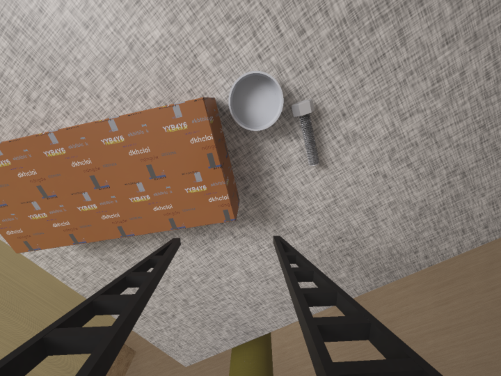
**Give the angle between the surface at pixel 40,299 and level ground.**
90 degrees

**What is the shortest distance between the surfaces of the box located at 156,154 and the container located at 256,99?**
13 mm

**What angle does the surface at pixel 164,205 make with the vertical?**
90 degrees

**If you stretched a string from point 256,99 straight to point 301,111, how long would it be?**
40 mm

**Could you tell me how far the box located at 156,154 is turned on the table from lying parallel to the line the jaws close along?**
12 degrees

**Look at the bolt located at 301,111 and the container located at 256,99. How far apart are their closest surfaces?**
8 mm

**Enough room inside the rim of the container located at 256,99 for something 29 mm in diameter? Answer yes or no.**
yes

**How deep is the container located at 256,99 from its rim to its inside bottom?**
14 mm

